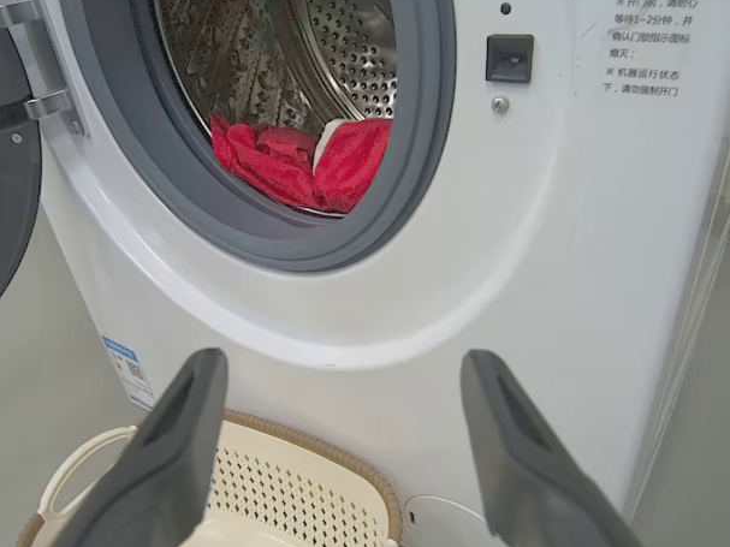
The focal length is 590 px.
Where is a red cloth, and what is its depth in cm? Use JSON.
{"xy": [263, 153], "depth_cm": 50.4}
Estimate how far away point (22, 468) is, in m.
0.69
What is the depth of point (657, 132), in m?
0.23
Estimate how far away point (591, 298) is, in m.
0.29
